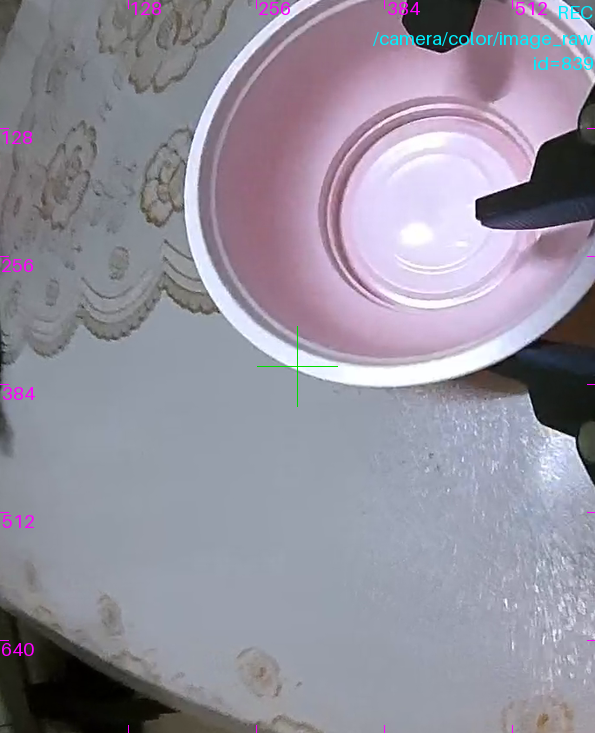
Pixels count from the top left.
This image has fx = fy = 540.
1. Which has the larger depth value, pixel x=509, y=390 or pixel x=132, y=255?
pixel x=132, y=255
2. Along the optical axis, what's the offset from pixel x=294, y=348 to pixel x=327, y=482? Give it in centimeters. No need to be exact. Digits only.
7
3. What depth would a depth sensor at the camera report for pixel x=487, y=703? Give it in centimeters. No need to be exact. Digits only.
15
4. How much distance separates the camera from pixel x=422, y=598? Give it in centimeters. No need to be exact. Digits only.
17
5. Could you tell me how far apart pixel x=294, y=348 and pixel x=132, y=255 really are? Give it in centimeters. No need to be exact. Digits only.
20
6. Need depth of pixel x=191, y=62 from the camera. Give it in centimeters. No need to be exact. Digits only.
28
